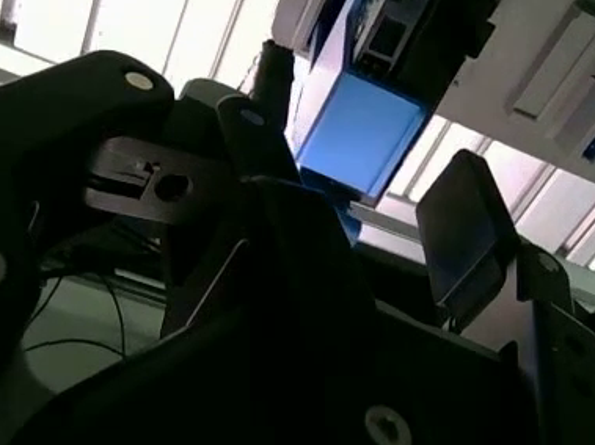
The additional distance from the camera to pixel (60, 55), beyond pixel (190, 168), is 200 mm.
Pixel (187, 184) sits 105 mm from the camera.
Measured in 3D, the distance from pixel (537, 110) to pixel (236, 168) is 226 mm.
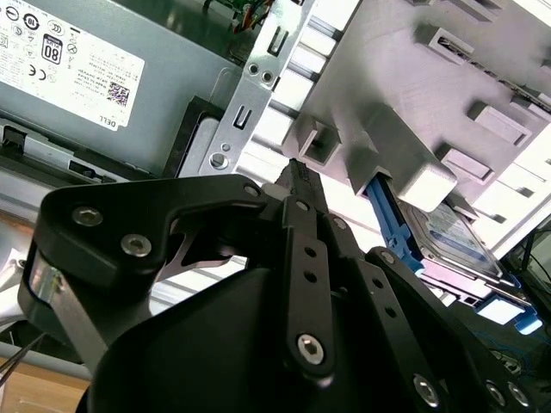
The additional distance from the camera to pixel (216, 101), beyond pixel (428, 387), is 106 mm.
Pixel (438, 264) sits 228 mm from the camera.
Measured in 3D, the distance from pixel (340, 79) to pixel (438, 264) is 183 mm.
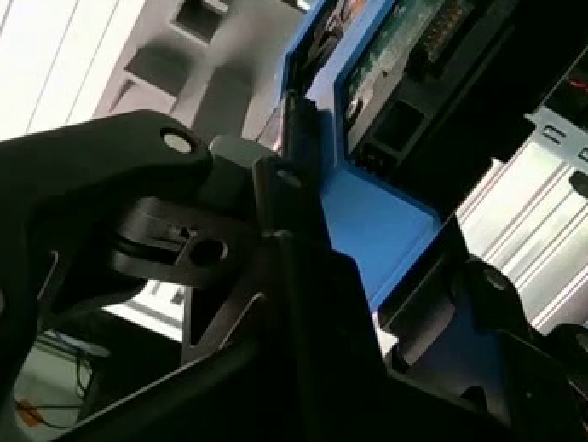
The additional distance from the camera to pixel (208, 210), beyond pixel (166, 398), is 34 mm.
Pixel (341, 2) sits 215 mm from the camera.
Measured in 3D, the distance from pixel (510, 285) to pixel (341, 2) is 122 mm.
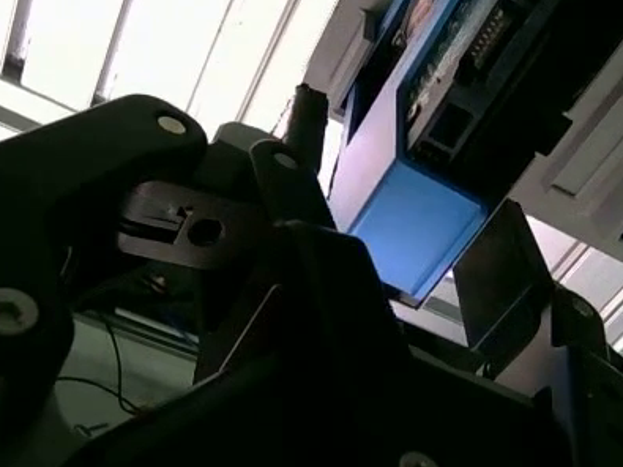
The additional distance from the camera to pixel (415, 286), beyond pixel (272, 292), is 40 mm.
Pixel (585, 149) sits 260 mm from the camera.
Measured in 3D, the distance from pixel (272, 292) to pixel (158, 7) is 206 mm.
